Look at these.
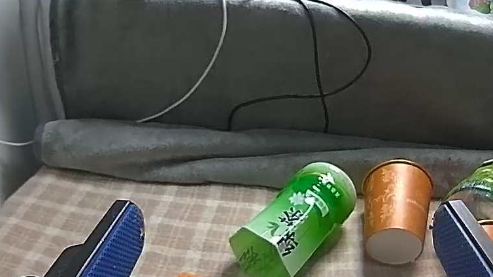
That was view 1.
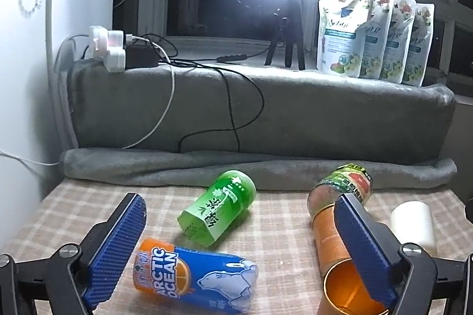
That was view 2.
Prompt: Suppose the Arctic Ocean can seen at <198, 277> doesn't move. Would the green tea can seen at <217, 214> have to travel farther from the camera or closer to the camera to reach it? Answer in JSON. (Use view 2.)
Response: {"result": "closer"}

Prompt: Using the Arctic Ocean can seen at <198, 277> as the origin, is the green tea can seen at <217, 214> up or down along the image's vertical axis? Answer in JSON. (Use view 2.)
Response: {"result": "up"}

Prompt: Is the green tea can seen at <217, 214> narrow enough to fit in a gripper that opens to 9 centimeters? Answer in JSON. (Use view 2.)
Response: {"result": true}

